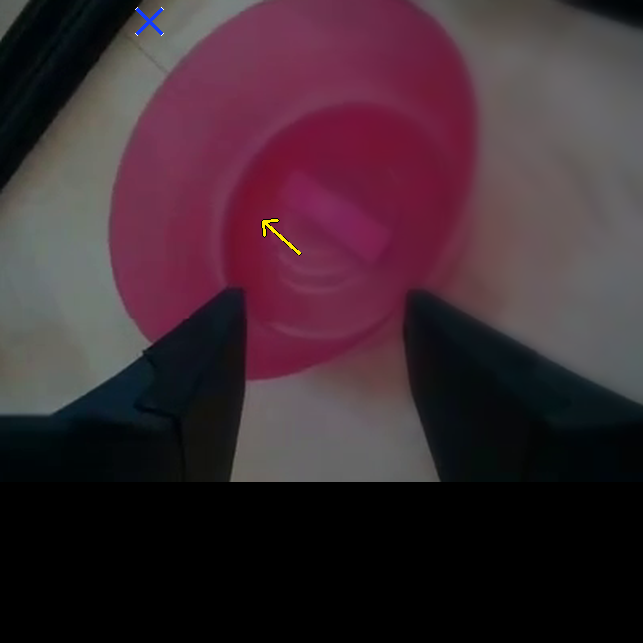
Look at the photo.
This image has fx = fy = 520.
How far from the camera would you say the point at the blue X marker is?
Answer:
roughly 28.5 centimeters
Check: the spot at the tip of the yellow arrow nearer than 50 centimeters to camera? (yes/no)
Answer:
yes
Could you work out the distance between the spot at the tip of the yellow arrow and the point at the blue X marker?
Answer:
roughly 16.3 centimeters
